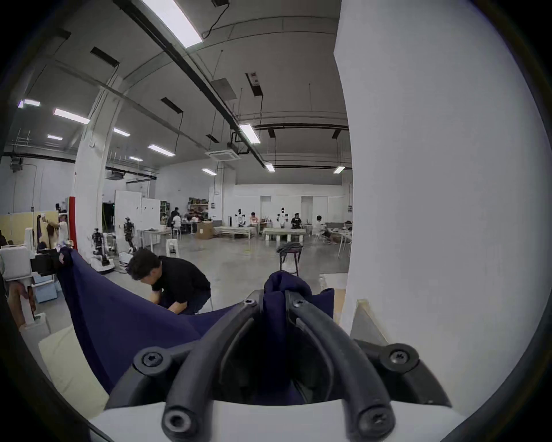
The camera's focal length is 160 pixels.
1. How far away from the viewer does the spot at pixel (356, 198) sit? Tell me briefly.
The depth of the spot at pixel (356, 198) is 91.6 cm.
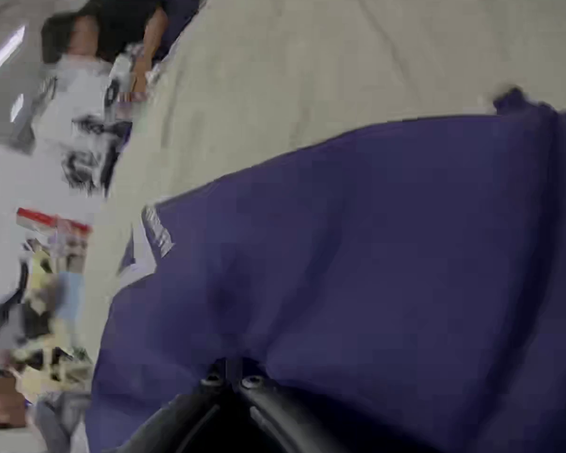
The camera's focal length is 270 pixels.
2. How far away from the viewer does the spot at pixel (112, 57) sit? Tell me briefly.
The depth of the spot at pixel (112, 57) is 101.0 cm.
